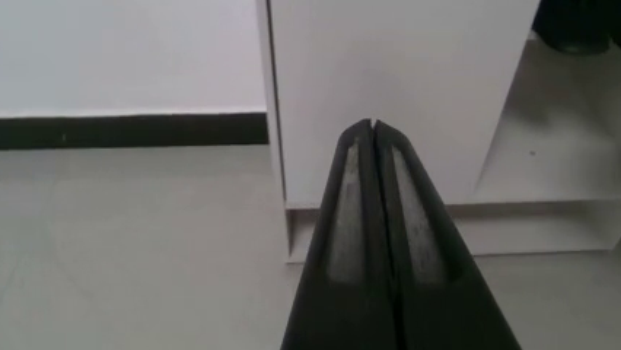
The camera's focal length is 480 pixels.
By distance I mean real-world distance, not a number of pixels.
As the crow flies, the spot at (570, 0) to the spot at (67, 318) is 86 cm.
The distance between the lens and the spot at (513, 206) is 84 cm.
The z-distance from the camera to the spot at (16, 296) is 79 cm.
